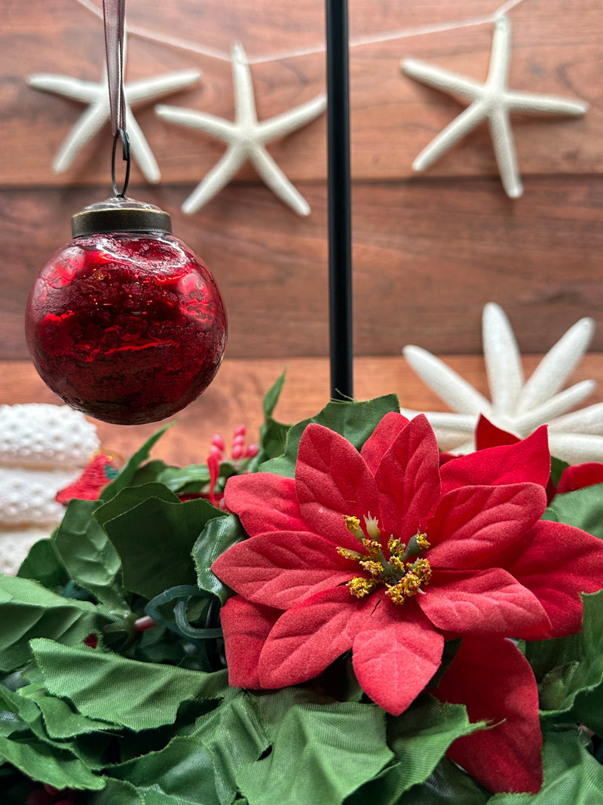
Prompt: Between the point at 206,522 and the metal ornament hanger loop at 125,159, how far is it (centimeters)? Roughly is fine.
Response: Best guess: 12cm.

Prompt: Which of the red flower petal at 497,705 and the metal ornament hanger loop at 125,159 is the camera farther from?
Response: That's the metal ornament hanger loop.

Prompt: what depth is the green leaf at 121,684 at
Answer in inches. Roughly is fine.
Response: Its depth is about 12in.

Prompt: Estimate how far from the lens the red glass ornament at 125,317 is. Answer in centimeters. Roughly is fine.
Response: Roughly 30cm.

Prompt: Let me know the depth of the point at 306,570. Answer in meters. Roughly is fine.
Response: 0.29m.

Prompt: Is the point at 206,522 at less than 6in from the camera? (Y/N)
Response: N

